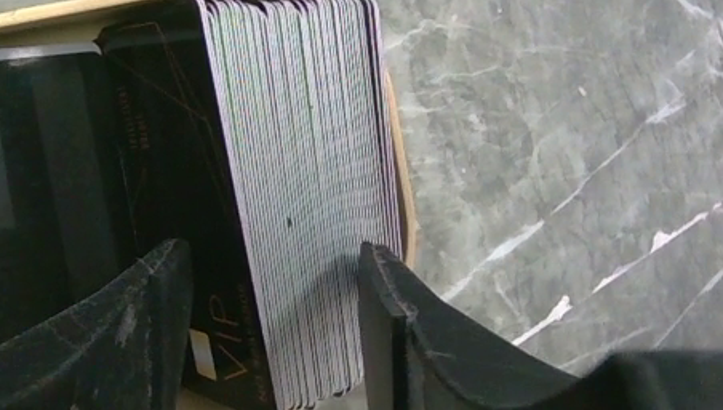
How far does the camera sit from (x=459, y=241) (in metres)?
0.26

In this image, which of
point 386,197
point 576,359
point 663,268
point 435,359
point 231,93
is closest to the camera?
point 435,359

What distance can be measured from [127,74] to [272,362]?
70 mm

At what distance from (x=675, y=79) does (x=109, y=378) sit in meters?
0.31

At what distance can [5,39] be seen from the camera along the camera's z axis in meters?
0.14

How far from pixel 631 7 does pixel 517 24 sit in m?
0.07

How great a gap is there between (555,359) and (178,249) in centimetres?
20.6

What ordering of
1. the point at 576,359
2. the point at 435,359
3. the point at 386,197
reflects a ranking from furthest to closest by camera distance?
1. the point at 576,359
2. the point at 386,197
3. the point at 435,359

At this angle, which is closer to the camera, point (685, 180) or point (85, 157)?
point (85, 157)

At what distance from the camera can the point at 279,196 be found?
0.14 metres

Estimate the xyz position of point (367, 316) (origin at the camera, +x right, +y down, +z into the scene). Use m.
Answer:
(0.001, 0.020, 0.127)

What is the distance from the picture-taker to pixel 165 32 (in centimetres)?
13.6

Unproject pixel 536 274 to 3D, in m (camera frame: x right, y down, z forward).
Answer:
(0.069, 0.027, 0.285)

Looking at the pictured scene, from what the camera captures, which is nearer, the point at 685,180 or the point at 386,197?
the point at 386,197

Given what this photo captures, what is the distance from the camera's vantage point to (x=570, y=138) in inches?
11.36

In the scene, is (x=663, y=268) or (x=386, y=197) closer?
(x=386, y=197)

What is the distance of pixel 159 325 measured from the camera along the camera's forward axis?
0.12 m

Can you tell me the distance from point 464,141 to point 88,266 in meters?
0.14

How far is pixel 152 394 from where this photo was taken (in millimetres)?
112

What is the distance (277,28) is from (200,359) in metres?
0.08

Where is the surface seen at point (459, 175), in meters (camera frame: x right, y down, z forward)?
(0.035, -0.011, 0.253)

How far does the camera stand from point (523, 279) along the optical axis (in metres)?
0.28

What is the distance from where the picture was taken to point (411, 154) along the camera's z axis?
0.780 feet
